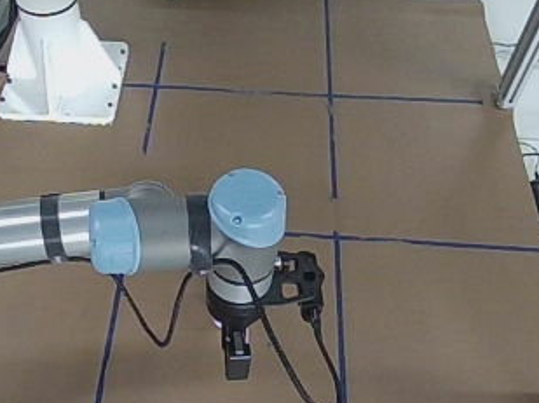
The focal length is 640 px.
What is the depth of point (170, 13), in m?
1.65
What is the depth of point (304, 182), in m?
1.32
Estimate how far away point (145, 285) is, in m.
1.18
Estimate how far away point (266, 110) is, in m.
1.45
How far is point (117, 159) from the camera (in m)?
1.35
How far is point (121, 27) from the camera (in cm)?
161.5
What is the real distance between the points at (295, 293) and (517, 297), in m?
0.62
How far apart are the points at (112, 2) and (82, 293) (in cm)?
87.7
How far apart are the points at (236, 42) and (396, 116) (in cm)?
43.4
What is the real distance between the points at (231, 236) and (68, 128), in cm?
89.0
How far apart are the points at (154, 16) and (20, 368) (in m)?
0.98
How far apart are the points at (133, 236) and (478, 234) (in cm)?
86.0
